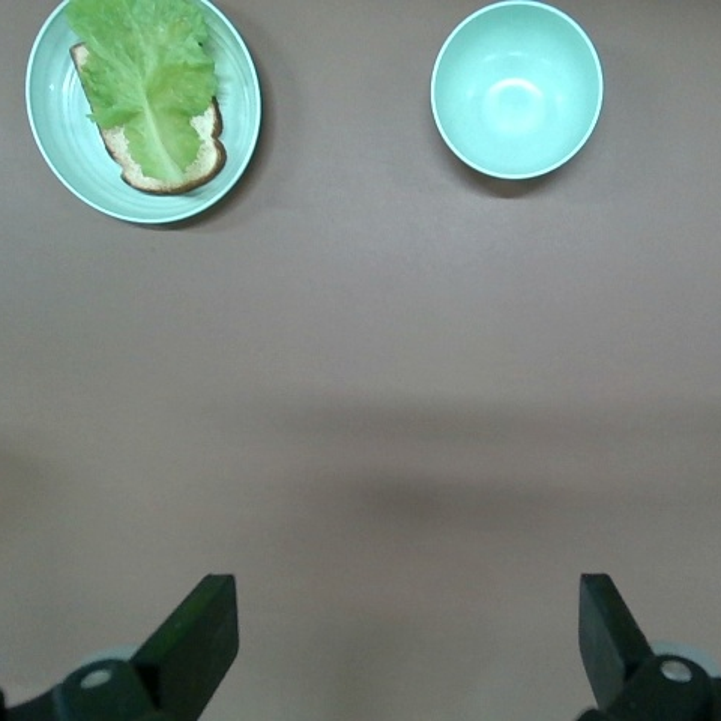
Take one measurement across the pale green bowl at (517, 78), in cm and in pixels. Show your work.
Physical size: about 13.5 cm
Edge pixels: (431, 89), (603, 89)
Size in the image = 603 - 431 = 172 px
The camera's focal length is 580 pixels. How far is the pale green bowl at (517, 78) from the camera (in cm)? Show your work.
Depth = focal length * physical size / size in the image = 580 * 13.5 / 172 = 45.5 cm
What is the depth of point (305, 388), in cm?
55.0
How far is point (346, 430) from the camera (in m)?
0.555
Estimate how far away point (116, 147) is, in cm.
49.7
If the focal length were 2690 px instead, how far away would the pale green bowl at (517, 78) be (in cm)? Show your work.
Depth = focal length * physical size / size in the image = 2690 * 13.5 / 172 = 211.1 cm
